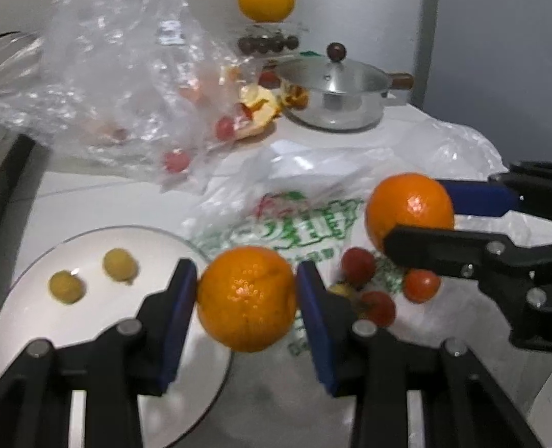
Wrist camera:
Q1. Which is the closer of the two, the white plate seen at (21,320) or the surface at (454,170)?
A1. white plate seen at (21,320)

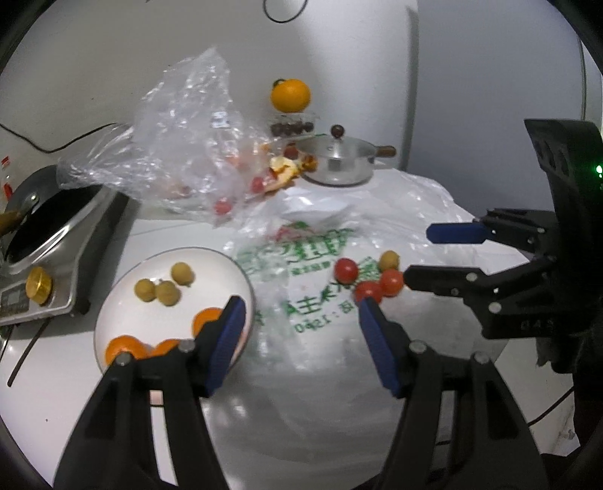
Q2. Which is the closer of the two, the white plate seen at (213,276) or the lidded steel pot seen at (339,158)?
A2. white plate

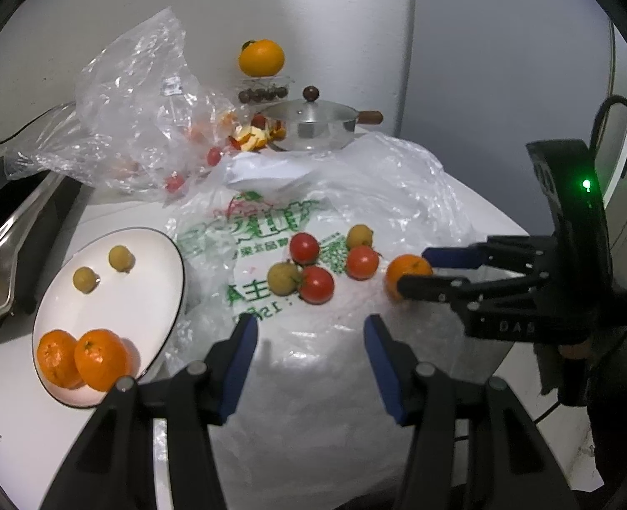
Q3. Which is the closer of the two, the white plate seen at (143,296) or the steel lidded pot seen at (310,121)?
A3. white plate

